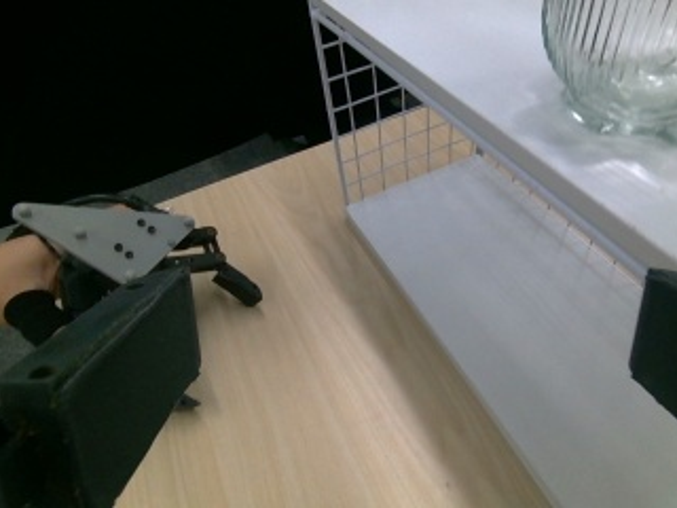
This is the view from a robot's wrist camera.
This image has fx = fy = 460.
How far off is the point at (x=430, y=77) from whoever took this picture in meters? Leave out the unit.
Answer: 0.204
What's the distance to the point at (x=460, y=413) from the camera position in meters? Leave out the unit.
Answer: 0.303
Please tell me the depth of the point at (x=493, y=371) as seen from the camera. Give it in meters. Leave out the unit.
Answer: 0.303
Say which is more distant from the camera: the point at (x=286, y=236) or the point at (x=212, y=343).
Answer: point at (x=286, y=236)
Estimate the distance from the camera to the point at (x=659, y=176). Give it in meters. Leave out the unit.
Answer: 0.139
